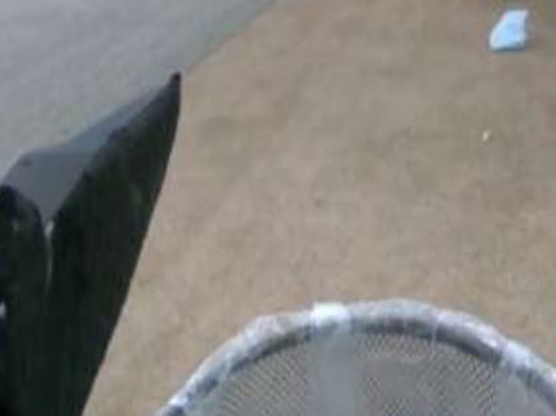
I'd like to know which is nearer the camera: the spot at (305, 53) or the spot at (322, 118). Reply in plain English. -> The spot at (322, 118).
Please determine how far apart the spot at (305, 53) and the spot at (463, 236) are. Use feet. Reply in plain English. -> Roughly 2.4ft in a straight line.
camera to the spot at (463, 236) distance pls
Use feet. Reply in plain English. -> Maybe 2.9ft.
Can you tell how far the spot at (337, 89) is from the camera in feet? Reply in plain English. -> About 4.4ft.
What's the depth of the spot at (439, 54) in this frame in feet? Reply in plain English. -> About 4.6ft.
Guess how far the spot at (435, 361) is from the lens. Use feet. Reply in plain English. -> Approximately 1.2ft.
For this image, determine the depth of the spot at (281, 372). Use feet. Reply in plain English. -> It's 1.2ft away.
I'm wondering how far the spot at (281, 372) is from the spot at (322, 118). Use feet. Reply in plain English. -> Best guess: 2.9ft.
